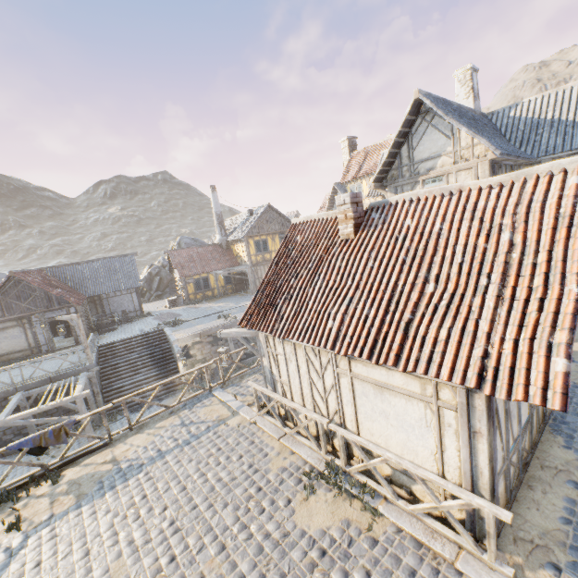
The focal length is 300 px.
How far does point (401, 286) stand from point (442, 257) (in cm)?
94

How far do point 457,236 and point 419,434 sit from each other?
12.6 feet

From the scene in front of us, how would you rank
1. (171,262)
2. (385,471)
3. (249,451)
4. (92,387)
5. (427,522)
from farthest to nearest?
(171,262), (92,387), (249,451), (385,471), (427,522)

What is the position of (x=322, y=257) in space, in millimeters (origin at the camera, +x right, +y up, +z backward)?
(946, 900, -8416)

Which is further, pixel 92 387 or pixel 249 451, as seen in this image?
pixel 92 387

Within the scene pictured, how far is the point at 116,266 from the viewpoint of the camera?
27955 mm

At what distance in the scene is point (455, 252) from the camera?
574 centimetres

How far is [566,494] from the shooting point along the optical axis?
5600 millimetres

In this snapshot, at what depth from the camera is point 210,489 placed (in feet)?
23.0

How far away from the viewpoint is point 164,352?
21.3 m

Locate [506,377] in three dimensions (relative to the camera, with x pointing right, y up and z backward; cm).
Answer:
(302, -123, -413)

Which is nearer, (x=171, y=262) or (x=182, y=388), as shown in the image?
(x=182, y=388)

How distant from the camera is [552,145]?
1234 centimetres

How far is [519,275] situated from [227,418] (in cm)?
881

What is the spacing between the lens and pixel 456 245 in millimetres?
5796

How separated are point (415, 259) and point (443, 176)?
749 centimetres

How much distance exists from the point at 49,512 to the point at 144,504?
2403 mm

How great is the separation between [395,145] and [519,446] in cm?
1124

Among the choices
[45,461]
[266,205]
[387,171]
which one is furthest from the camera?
[266,205]

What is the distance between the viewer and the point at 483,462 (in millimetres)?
4677

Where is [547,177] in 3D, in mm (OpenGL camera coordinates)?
(4613, 1997, -5265)

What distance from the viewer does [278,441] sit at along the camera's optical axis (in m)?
8.26
